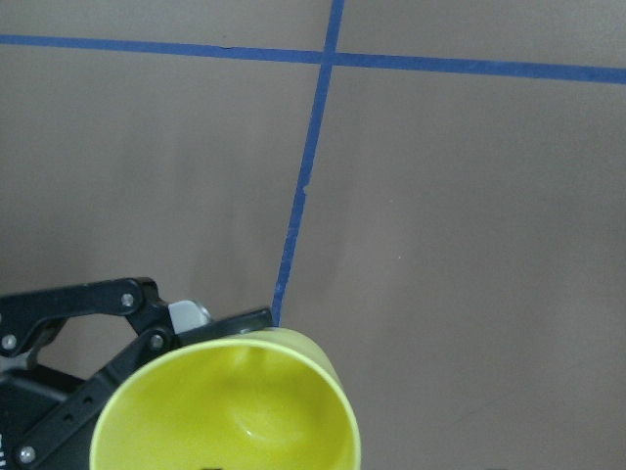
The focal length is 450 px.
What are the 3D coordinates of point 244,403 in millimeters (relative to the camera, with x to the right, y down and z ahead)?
(-29, 72, 190)

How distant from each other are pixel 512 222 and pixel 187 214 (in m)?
0.260

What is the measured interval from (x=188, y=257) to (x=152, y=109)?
0.461 ft

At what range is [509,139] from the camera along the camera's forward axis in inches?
12.10

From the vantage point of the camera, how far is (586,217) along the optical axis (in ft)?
0.950

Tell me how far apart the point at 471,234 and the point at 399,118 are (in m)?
0.099

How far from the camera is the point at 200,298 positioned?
1.264ft

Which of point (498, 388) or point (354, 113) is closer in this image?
point (498, 388)

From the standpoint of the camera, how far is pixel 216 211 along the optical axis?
1.258 ft

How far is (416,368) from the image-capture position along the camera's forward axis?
0.322 m

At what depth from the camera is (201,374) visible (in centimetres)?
17.6

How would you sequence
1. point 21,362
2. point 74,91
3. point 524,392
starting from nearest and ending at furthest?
point 21,362 → point 524,392 → point 74,91

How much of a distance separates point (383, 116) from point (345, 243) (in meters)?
0.100

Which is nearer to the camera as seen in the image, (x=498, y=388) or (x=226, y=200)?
(x=498, y=388)

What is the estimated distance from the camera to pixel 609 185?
0.286m

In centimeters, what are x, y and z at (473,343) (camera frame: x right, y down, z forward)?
(11.0, 7.5, 31.0)

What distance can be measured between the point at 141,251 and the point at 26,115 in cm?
20.7

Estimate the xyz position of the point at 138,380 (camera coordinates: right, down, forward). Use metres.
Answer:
(-0.057, 0.048, 0.147)

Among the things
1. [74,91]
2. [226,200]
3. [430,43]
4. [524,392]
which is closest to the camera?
[524,392]

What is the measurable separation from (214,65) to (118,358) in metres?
0.295

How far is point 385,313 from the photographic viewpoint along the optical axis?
1.086 feet

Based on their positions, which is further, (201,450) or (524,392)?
(524,392)

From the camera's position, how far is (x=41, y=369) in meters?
0.178
